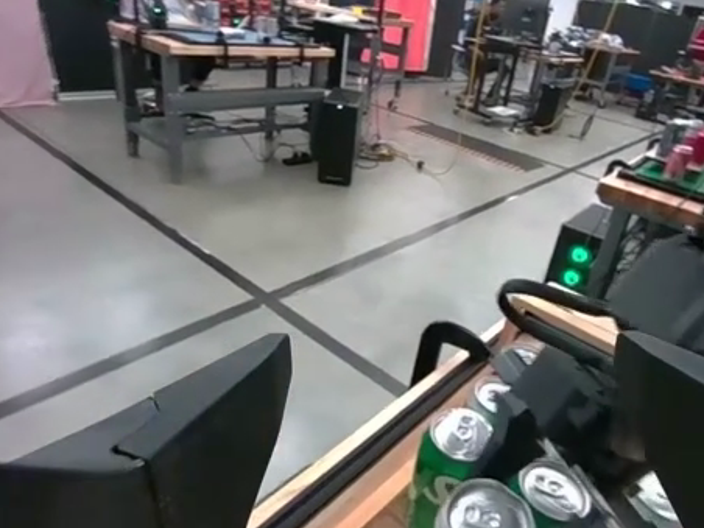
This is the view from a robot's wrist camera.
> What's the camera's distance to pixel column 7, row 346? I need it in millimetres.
1893 millimetres
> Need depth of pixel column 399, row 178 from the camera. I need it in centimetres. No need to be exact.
396 centimetres
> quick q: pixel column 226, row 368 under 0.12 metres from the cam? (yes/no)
Yes
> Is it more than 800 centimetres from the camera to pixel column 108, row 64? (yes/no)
No
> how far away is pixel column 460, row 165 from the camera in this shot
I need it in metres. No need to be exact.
4.38 metres
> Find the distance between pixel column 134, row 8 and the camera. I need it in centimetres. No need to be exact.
322 centimetres
